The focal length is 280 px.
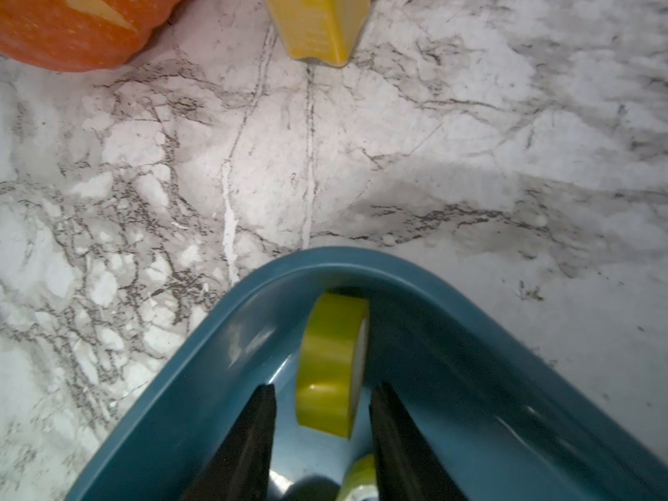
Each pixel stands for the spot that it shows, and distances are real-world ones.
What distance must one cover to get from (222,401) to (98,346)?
118 millimetres

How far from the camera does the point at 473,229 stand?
0.136m

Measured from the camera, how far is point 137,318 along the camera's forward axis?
17.2 centimetres

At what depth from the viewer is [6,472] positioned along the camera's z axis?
0.581ft

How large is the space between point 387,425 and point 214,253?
0.130m

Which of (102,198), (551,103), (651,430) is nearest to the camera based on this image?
(651,430)

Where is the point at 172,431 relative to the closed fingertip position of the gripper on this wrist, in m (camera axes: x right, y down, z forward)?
(-0.056, 0.013, 0.006)

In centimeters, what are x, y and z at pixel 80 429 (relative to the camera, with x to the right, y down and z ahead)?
(-15.7, 10.3, 17.0)

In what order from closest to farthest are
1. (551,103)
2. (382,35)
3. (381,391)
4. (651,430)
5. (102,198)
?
(381,391) → (651,430) → (551,103) → (382,35) → (102,198)

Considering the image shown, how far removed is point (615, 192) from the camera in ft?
0.412

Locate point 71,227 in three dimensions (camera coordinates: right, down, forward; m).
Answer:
(-0.192, -0.016, 0.197)

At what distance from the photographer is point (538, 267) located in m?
0.128

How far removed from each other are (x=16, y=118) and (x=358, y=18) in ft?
0.989

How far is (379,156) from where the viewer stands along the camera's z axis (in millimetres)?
151

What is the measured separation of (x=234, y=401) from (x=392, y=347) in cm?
7.6

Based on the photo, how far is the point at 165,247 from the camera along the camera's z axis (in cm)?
17.5

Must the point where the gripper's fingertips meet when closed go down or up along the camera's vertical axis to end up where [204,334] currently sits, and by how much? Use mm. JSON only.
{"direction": "up", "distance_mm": 25}

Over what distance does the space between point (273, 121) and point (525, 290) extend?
157 mm

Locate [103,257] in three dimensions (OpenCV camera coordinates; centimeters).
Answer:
(-15.8, 0.4, 18.6)

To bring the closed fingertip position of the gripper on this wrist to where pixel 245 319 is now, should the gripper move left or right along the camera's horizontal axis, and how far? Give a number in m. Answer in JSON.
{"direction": "left", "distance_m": 0.027}

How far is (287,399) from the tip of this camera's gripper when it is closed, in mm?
49

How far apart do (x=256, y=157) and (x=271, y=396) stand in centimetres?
12.8

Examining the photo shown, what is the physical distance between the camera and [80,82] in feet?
0.718

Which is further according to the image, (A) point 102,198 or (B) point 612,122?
(A) point 102,198

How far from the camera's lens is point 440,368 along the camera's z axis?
12.3 cm

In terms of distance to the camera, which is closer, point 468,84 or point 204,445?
point 204,445

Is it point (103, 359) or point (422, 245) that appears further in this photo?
point (103, 359)
